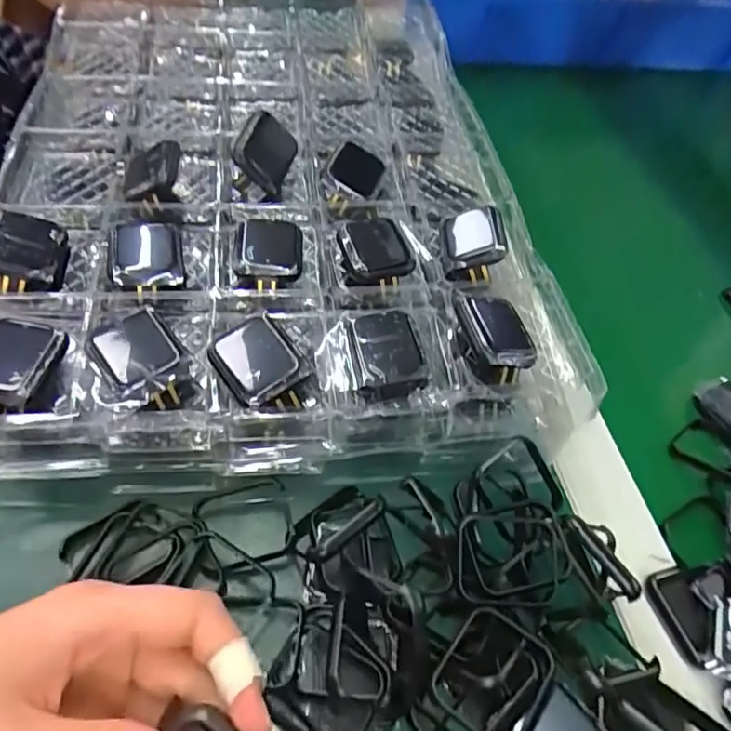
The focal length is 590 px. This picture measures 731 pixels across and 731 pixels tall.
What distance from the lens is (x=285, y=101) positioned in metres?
0.440

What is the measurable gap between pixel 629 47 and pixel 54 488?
2.143 ft

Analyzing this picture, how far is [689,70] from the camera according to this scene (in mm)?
645

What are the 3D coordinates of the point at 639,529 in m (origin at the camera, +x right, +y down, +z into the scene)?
(0.135, 0.081, 0.290)

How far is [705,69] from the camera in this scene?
649 mm

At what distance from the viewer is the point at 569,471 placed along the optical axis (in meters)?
0.294

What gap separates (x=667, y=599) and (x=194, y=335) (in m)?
0.261

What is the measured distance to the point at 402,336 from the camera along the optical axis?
11.09 inches

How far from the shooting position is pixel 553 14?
1.890 ft

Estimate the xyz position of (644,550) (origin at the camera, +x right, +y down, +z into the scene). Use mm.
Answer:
(139, 92, 291)

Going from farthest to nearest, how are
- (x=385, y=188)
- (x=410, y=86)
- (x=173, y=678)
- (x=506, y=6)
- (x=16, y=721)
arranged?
(x=506, y=6)
(x=410, y=86)
(x=385, y=188)
(x=173, y=678)
(x=16, y=721)

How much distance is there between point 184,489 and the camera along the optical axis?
0.276m

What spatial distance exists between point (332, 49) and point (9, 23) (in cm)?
61.2

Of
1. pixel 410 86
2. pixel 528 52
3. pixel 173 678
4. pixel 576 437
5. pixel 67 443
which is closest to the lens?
pixel 173 678

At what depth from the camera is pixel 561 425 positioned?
0.292 meters

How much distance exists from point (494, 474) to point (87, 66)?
43.7 cm

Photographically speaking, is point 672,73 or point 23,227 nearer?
point 23,227

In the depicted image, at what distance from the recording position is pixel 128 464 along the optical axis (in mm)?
259

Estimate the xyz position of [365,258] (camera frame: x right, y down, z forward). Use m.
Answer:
(0.000, -0.056, 0.308)

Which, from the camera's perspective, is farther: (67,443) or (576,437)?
(576,437)

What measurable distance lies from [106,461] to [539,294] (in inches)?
9.08

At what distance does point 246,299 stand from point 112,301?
0.065m
